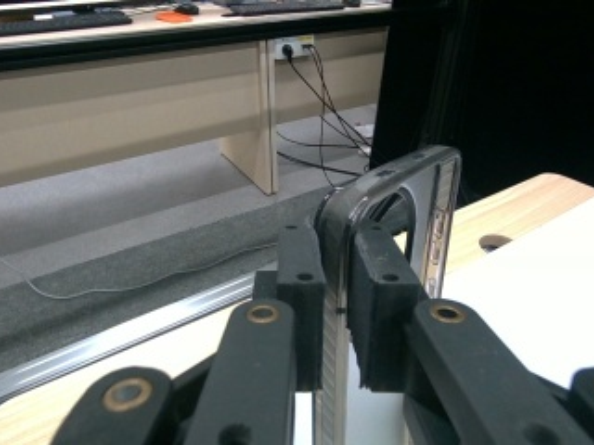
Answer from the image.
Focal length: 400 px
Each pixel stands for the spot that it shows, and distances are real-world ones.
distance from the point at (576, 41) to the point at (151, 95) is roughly one hundred thirty centimetres
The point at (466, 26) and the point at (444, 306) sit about one hundred forty-four centimetres from each other.
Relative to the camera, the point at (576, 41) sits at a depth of one hundred five centimetres.
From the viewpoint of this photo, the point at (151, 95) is one hundred forty-one centimetres away.
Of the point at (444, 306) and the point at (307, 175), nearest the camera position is the point at (444, 306).
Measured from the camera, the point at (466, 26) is one hundred twenty-six centimetres away.
